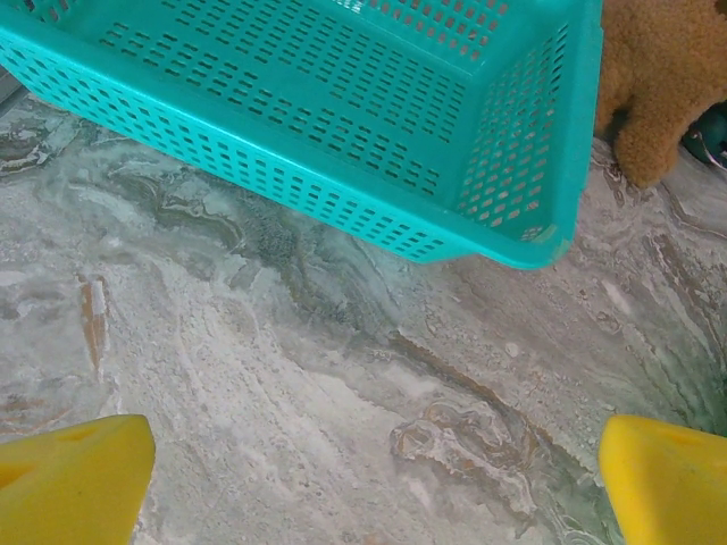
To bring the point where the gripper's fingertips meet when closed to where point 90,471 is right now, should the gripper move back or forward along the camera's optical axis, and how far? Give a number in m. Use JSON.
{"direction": "back", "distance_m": 0.017}

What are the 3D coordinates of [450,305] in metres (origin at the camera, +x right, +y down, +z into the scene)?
(0.056, 0.023, 0.310)

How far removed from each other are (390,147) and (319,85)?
71 mm

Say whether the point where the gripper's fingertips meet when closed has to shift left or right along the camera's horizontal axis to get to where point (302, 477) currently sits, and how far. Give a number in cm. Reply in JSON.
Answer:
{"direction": "left", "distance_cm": 3.8}

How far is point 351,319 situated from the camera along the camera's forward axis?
0.938ft

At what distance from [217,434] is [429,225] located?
0.16 metres

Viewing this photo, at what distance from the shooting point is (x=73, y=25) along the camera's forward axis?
0.29 meters

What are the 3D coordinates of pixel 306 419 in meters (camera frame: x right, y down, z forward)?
(-0.036, 0.084, 0.257)

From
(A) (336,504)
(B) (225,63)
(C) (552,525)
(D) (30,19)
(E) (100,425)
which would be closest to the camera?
(E) (100,425)

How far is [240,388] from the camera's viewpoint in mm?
252

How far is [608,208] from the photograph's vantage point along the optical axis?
0.39 metres

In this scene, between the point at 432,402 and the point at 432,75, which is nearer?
the point at 432,402

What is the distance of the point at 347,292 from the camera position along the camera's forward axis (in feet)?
0.96

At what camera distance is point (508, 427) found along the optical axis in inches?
11.48

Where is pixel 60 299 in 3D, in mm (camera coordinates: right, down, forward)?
(-168, 14, 241)

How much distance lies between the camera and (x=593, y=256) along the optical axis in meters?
0.37

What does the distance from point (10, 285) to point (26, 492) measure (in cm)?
22.6

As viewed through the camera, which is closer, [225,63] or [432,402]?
[432,402]

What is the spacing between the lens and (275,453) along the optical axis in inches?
9.68

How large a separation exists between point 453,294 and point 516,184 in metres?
0.09

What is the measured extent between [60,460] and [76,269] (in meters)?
0.21

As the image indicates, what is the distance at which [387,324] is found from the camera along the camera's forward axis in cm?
29.2

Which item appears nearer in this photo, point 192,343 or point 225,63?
point 192,343

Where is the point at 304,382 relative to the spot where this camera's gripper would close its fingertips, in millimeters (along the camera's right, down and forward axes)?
(-39, 29, 171)

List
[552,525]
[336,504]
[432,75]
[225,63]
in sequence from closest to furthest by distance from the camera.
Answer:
[336,504]
[552,525]
[225,63]
[432,75]

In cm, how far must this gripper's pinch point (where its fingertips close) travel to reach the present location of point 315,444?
17.5

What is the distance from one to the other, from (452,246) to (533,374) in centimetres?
12.4
